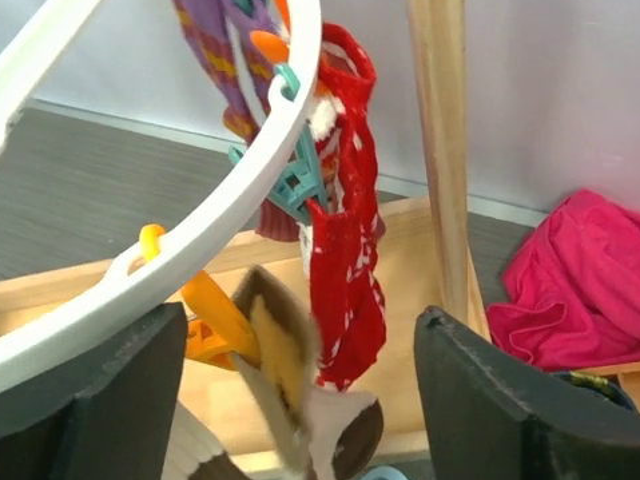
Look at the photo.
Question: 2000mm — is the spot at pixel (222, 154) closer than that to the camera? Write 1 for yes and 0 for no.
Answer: 1

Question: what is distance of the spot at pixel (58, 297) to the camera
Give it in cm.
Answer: 66.1

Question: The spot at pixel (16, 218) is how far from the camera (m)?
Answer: 0.755

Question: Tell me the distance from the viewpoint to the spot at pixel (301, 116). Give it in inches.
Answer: 6.5

